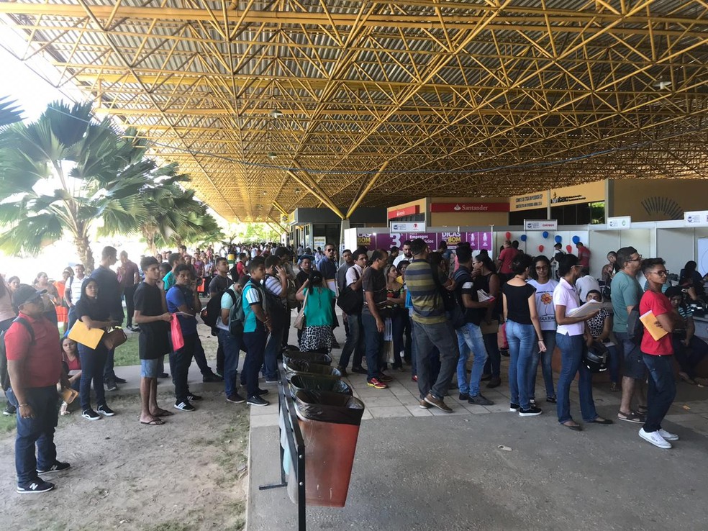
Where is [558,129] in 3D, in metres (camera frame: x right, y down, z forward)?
(10.14, -6.72, 23.44)

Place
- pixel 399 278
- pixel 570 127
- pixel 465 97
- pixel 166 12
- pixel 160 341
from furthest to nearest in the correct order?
1. pixel 570 127
2. pixel 465 97
3. pixel 166 12
4. pixel 399 278
5. pixel 160 341

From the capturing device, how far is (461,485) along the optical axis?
11.8 ft

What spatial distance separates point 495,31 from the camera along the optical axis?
40.2ft

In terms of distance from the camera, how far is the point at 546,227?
16281 mm

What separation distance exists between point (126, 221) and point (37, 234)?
1.79m

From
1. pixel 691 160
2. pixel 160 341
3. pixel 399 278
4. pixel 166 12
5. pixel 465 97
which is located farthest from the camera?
pixel 691 160

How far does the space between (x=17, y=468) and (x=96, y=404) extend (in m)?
2.13

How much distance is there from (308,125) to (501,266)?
11190 millimetres

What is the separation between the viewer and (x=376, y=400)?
18.4 feet

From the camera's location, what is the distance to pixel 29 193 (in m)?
8.52

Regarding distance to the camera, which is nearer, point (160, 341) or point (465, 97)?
point (160, 341)

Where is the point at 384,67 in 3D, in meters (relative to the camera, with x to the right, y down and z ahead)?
(0.93, -6.00, 14.33)

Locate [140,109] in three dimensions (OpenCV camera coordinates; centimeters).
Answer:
(-823, -601, 1827)

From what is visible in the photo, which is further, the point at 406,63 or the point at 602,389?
the point at 406,63

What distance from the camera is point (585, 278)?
6102 mm

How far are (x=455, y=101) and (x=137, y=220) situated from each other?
39.4 feet

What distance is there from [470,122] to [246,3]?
40.5 ft

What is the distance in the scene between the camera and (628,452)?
4.10 meters

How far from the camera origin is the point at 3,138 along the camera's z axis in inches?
217

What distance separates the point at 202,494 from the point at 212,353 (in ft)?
17.2

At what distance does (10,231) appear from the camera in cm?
852

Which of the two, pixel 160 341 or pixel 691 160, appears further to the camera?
pixel 691 160
